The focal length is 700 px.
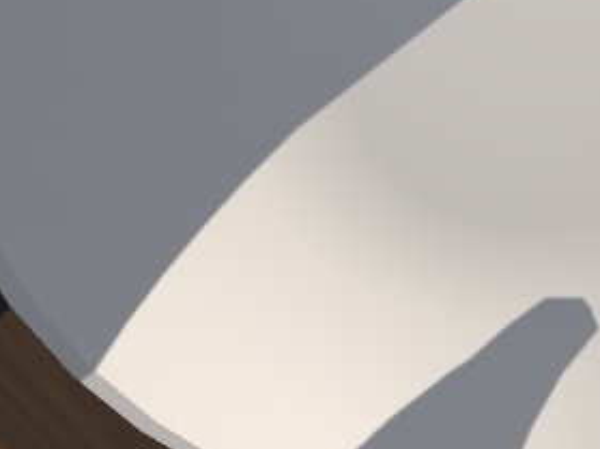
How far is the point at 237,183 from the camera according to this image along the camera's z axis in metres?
0.108

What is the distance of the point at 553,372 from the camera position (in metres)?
0.123

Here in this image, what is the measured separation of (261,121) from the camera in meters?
0.106

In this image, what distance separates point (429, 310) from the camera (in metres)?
0.123

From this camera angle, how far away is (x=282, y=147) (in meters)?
0.109

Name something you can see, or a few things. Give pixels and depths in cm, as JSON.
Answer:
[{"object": "bowl", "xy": [493, 119], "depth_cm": 10.5}]
